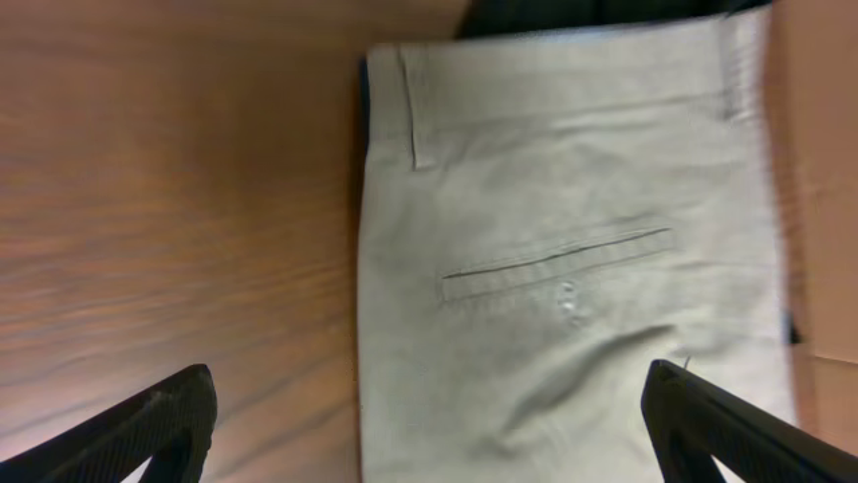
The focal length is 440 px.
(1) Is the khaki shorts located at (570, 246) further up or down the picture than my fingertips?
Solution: up
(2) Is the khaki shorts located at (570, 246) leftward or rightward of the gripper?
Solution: right
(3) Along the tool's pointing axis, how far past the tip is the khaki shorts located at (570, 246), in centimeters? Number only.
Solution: 12.5
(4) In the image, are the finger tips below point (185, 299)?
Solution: yes
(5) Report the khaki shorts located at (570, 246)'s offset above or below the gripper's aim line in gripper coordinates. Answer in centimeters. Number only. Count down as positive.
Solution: 2.2
